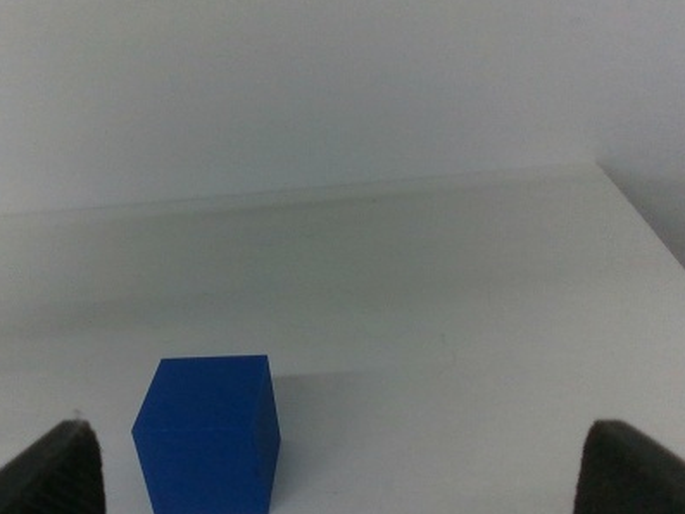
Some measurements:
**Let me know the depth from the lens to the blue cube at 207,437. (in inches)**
12.0 in

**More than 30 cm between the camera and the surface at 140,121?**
yes

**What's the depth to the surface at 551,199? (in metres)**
0.594 m

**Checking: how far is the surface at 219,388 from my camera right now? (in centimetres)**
32.4 cm

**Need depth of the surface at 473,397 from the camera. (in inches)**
15.4 in

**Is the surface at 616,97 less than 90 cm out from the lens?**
yes

